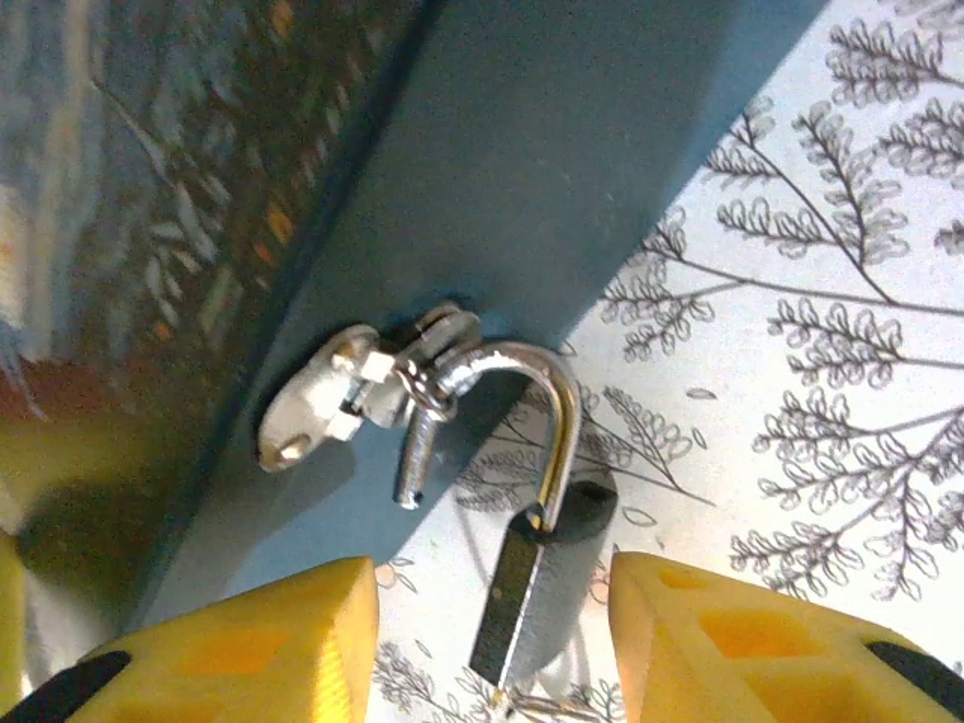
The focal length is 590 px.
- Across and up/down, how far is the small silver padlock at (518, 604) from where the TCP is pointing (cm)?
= 0.4 right, 0.4 down
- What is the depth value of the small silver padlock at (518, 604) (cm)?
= 9.5
